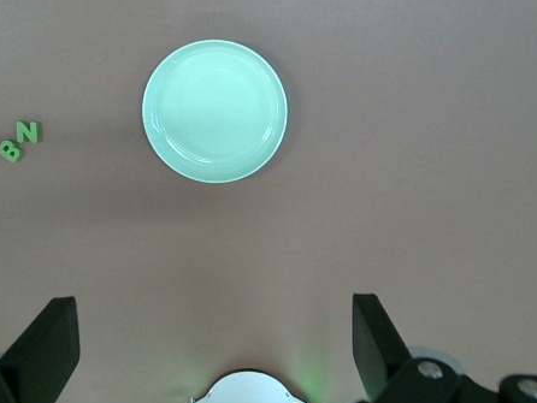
Would the green plate make it through a 11 inches-wide passage? Answer in JSON.
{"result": true}
Can you tell how far the green plate is from the camera? I need it in inches. Answer in JSON.
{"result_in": 25.7}
